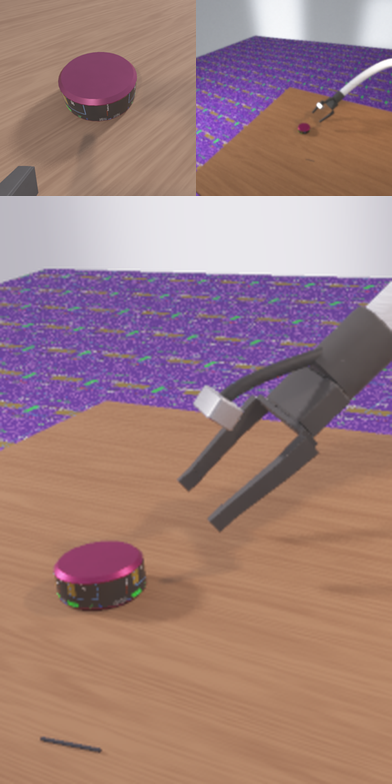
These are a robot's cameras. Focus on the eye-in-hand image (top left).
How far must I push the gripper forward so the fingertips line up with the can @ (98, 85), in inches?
3.3

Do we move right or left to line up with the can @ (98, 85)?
left

